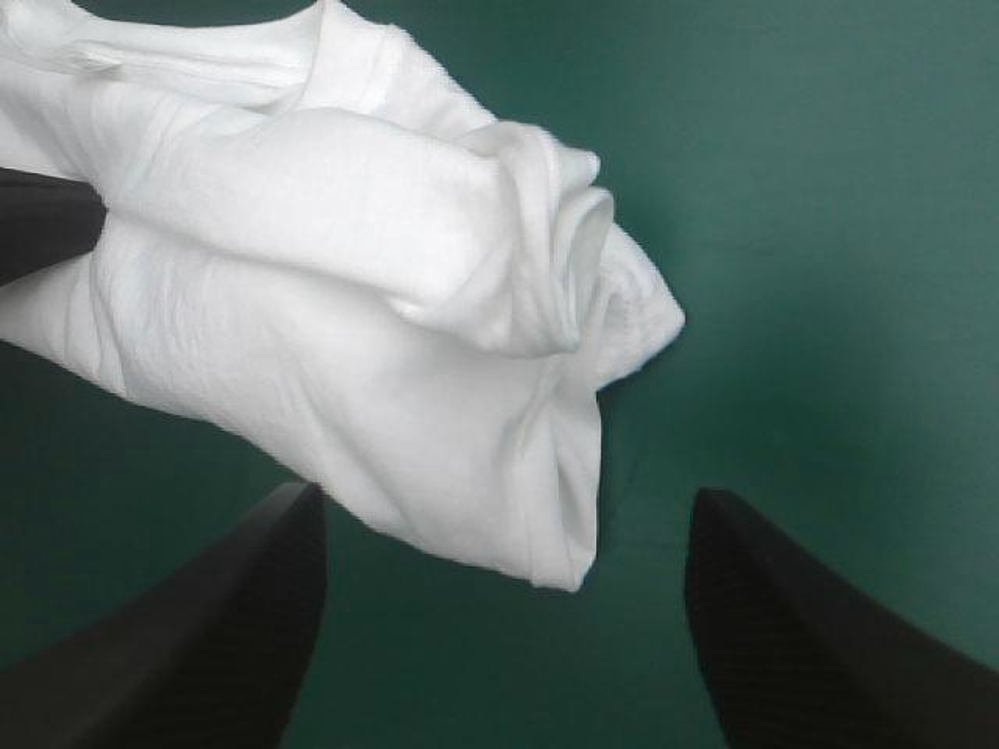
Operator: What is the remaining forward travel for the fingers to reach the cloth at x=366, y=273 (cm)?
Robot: About 6.3 cm
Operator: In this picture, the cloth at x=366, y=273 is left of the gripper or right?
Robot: Left
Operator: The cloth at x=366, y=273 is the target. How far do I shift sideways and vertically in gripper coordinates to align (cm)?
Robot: 3.1 cm left, then 2.6 cm up
